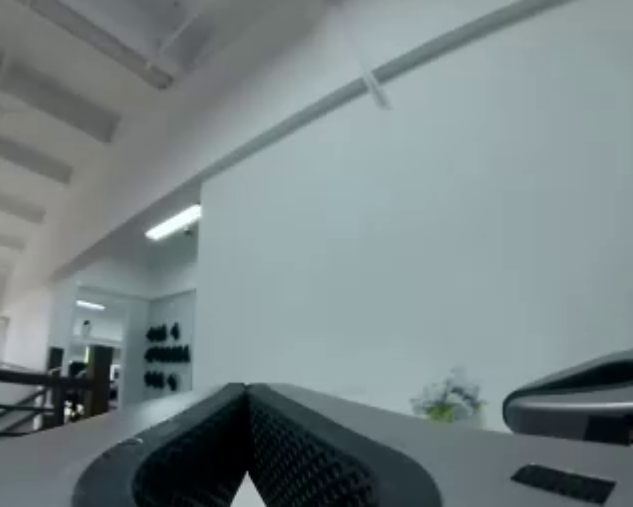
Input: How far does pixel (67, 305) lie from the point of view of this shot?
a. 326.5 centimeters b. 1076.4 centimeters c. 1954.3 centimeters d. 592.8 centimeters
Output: a
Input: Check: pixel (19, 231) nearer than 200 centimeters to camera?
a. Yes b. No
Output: b
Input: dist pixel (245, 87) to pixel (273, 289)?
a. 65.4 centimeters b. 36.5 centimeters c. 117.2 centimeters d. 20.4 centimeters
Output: c
